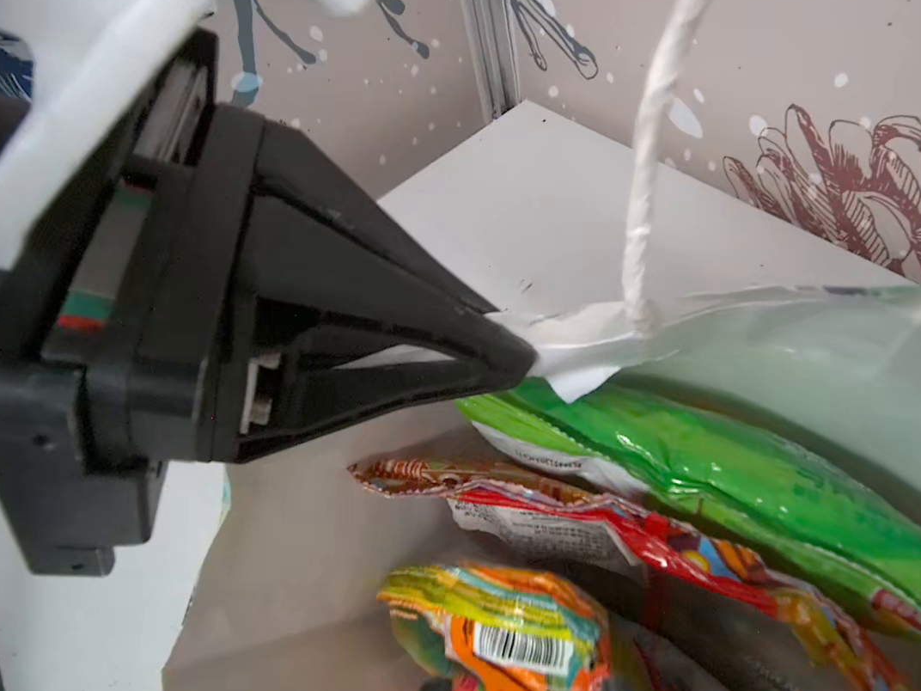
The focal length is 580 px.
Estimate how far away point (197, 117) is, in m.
0.13
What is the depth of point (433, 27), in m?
0.69
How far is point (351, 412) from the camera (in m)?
0.15
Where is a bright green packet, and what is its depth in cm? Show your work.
Position in the image: (725, 474)
Opposite edges: (740, 539), (787, 440)
Size in the image = sqrt((787 - 740)^2 + (539 - 440)^2) = 110 px
Real size ≈ 3.1 cm
Distance from the camera = focal length * real size / size in the image = 580 * 3.1 / 110 = 16.3 cm
